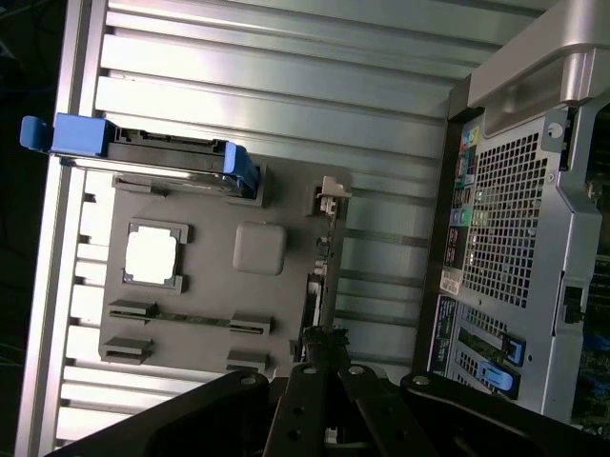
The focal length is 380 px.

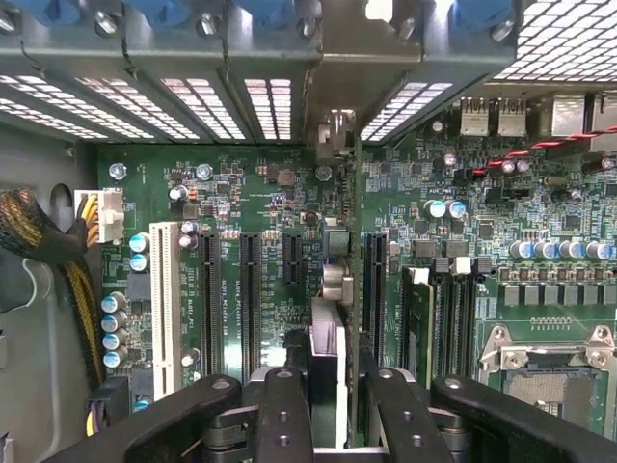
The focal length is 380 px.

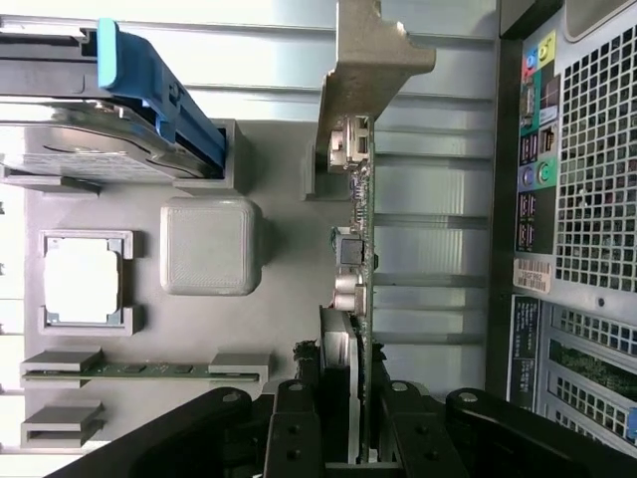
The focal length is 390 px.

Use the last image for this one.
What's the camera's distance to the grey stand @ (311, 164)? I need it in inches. 8.4
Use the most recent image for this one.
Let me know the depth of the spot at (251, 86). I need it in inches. 10.0
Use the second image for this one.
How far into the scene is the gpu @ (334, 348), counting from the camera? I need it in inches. 4.8
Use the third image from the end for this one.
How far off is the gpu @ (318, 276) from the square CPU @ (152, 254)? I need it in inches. 6.1
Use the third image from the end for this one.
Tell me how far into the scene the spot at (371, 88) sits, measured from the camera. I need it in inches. 14.1
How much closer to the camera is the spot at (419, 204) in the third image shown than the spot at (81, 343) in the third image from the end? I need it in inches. 3.9
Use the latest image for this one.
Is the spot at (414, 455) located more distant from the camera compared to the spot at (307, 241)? No
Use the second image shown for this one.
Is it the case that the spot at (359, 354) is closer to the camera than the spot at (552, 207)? Yes
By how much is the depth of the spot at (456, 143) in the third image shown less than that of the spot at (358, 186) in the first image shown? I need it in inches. 4.0
